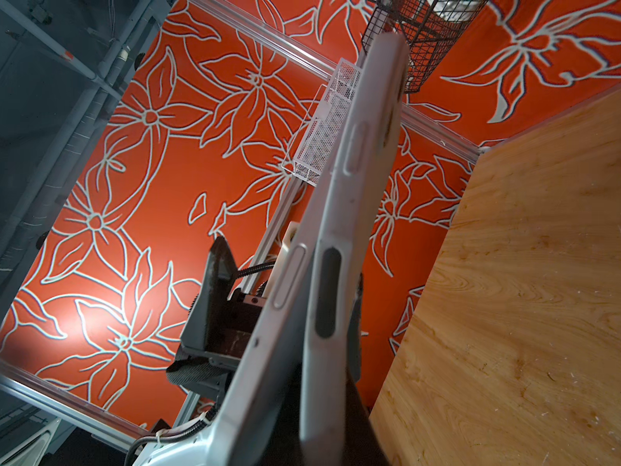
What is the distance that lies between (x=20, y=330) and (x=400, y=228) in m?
1.016

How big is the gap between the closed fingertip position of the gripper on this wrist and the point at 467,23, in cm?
39.8

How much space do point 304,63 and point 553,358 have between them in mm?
786

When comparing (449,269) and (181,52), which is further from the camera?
(181,52)

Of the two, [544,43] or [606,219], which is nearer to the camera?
[606,219]

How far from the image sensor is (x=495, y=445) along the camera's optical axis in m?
0.334

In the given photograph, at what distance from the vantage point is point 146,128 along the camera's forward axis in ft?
2.352

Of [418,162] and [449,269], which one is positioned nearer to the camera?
[449,269]

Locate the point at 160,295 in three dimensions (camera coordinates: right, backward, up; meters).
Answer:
(-0.389, -0.706, -0.151)

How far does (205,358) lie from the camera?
21.6cm

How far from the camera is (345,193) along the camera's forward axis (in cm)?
7.1

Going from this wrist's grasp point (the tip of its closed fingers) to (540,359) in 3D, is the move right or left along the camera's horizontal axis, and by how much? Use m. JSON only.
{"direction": "right", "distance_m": 0.291}

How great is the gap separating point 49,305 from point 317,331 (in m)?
0.931

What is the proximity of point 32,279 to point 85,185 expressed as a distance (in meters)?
0.256

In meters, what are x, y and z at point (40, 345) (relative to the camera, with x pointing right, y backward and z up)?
(-0.679, -0.697, -0.265)

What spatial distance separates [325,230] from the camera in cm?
7.0

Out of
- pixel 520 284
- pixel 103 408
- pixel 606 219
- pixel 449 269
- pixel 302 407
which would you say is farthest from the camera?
pixel 103 408

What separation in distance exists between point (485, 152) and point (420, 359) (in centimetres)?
53.1

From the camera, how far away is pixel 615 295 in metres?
0.276

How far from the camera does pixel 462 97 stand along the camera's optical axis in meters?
0.591

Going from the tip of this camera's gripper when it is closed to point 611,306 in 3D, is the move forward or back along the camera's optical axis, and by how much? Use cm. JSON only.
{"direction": "forward", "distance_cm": 18.0}

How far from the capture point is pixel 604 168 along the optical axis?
0.345 m

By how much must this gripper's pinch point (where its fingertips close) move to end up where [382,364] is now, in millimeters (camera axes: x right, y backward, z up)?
(196, -625, -289)

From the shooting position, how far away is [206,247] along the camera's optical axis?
0.713m

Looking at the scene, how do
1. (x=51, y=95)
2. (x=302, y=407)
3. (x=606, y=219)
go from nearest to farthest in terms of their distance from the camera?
1. (x=302, y=407)
2. (x=606, y=219)
3. (x=51, y=95)

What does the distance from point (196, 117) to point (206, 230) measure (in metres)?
0.292

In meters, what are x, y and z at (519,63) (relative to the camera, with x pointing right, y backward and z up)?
(0.384, -0.453, 0.291)
